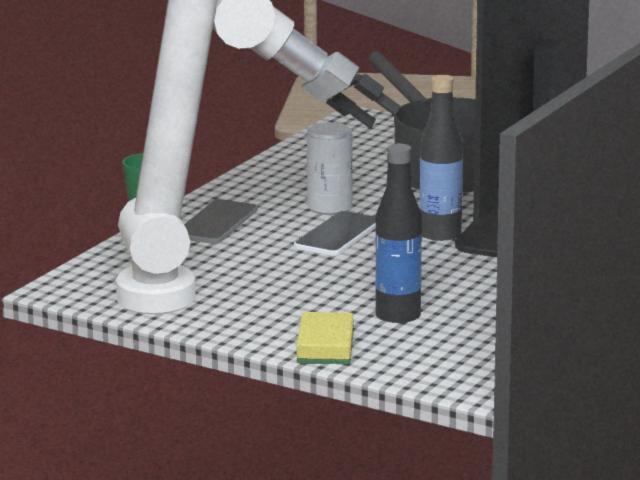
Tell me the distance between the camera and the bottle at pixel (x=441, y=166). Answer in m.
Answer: 3.24
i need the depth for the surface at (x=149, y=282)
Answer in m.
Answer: 3.05
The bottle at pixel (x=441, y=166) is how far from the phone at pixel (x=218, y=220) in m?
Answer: 0.34
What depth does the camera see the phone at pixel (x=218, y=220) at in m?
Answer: 3.34
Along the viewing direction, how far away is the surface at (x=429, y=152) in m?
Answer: 3.24
